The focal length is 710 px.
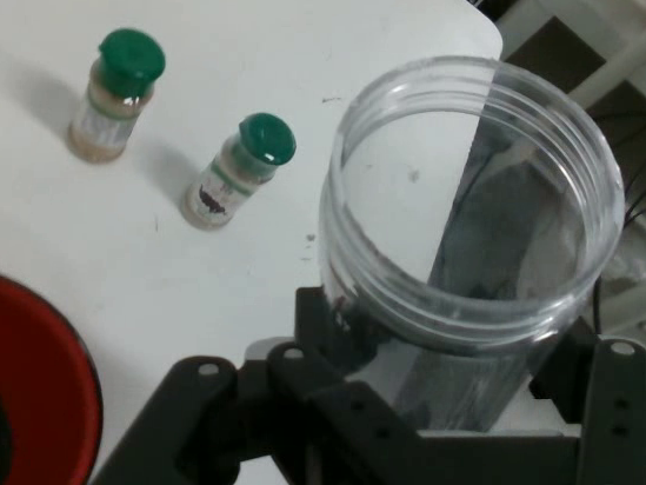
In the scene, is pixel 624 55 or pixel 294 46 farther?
pixel 624 55

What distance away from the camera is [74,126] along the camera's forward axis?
462mm

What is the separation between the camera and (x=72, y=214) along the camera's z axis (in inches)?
17.97

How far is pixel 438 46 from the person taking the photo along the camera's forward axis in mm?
725

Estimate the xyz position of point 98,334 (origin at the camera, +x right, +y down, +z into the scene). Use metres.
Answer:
(-0.137, 0.056, 0.433)

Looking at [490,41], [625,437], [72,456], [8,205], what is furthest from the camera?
[490,41]

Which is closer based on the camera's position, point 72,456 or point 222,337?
point 72,456

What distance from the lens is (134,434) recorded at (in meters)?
0.118

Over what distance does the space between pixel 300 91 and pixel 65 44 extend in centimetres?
19.1

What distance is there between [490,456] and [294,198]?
446 millimetres

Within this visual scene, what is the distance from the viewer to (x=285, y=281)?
1.692 ft

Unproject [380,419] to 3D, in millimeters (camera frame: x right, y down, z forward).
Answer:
(9, 28, 112)

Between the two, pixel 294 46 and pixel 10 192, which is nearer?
pixel 10 192

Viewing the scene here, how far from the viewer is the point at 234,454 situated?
0.462 ft

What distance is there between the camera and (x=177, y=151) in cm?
51.6

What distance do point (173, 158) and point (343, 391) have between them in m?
0.415

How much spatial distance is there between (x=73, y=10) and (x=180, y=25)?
8.3 cm

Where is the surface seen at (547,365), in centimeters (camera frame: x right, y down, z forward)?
(5.2, 2.8, 16.6)

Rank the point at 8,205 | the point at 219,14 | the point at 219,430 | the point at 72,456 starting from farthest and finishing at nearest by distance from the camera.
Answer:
the point at 219,14, the point at 8,205, the point at 72,456, the point at 219,430

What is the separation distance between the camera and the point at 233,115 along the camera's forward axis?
555mm

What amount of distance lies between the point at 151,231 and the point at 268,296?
0.093 m

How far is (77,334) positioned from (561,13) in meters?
0.988

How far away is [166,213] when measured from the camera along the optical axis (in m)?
0.491
